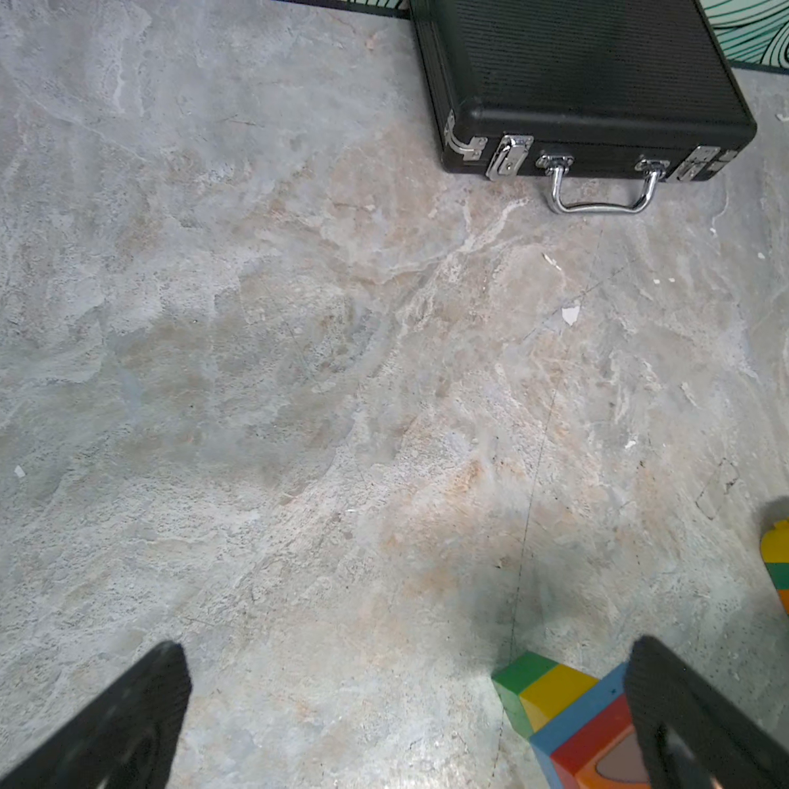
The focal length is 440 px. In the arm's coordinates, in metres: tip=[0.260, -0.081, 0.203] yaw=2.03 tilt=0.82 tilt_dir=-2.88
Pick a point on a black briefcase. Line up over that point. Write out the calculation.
Black briefcase: at (579, 89)
Where the gripper would land: (342, 597)
Error right in the picture ≈ 0.174 m
Error up in the picture ≈ 0.370 m
Picture right, in the arm's axes = (cos(yaw), sin(yaw)) = (cos(2.03), sin(2.03)) = (-0.443, 0.896)
Picture up, in the arm's axes = (-sin(yaw), cos(yaw)) = (-0.896, -0.443)
Move = error right · picture right + error up · picture up = 0.174 · (-0.443, 0.896) + 0.370 · (-0.896, -0.443) = (-0.409, -0.008) m
New position = tip + move = (0.260, -0.081) + (-0.409, -0.008) = (-0.149, -0.089) m
Distance to move = √((-0.409)² + (-0.008)²) = 0.409 m
Already lined up (within 0.02 m)? 0.409 ≥ 0.02, so no
